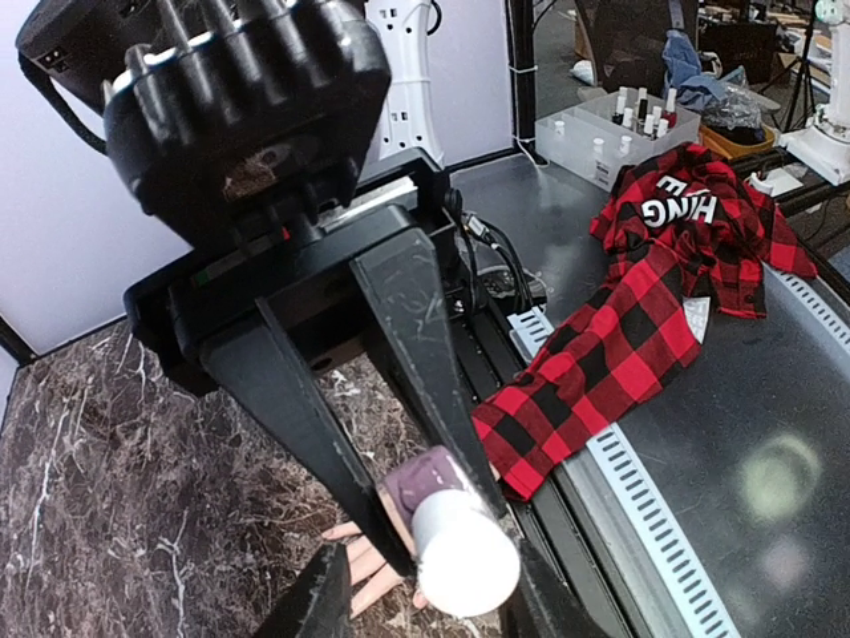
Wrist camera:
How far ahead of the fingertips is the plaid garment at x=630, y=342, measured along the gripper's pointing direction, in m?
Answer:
about 0.324 meters
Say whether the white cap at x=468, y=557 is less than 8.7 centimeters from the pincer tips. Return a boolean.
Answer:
true
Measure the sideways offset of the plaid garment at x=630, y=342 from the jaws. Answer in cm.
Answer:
right: 21.6 centimeters
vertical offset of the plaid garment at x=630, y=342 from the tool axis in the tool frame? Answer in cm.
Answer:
down: 10.8 centimeters
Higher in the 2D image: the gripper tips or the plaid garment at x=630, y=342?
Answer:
the plaid garment at x=630, y=342
